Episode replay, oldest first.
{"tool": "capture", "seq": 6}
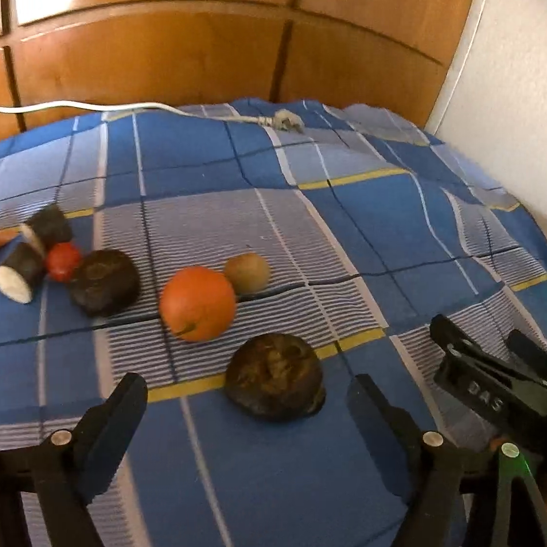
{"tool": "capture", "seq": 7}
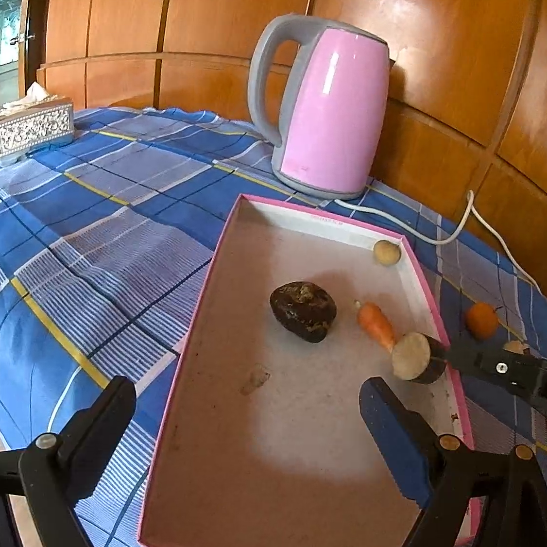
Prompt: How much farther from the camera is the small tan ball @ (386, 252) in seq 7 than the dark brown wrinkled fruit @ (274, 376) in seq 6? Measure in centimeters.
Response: 16 centimetres

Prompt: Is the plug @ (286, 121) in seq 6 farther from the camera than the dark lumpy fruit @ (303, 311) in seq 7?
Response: yes

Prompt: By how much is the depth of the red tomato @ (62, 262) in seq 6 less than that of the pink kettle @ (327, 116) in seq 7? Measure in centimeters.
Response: 15 centimetres

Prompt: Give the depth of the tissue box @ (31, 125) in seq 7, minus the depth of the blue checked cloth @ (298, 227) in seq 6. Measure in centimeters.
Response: 14 centimetres

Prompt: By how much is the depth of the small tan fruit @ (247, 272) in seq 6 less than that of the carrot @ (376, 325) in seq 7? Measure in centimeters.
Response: 4 centimetres

